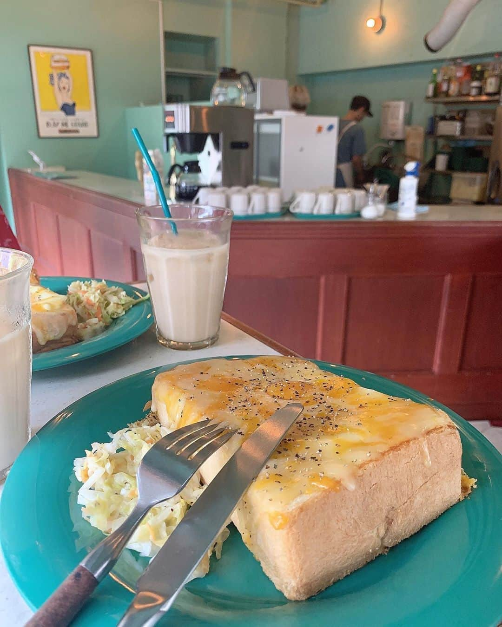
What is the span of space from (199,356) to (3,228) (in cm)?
60

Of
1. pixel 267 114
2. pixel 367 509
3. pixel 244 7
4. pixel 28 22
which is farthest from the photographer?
pixel 244 7

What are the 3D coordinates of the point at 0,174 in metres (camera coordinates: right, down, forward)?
(-2.97, -1.64, 5.92)

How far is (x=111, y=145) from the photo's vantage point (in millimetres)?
6207

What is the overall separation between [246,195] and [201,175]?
88 cm

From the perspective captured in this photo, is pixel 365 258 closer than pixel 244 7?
Yes

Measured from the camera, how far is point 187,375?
81 cm

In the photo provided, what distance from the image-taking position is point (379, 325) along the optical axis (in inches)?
113

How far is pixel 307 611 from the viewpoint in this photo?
0.48 m

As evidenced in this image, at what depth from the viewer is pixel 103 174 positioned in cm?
585

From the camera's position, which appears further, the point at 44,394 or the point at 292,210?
the point at 292,210

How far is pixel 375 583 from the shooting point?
519mm

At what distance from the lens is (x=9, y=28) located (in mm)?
5348

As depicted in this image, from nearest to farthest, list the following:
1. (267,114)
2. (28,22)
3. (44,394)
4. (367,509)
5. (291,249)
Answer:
(367,509) < (44,394) < (291,249) < (267,114) < (28,22)

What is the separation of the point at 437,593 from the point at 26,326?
60cm

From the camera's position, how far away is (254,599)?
506 millimetres

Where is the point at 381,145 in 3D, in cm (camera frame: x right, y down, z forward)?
(186, -239, 710)

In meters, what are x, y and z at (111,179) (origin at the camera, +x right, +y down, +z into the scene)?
(-1.32, -1.27, 4.73)

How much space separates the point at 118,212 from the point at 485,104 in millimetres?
4715

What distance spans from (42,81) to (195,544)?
20.6ft

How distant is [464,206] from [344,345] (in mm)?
1409

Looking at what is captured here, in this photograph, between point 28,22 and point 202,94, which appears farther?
point 202,94

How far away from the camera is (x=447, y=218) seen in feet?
8.94
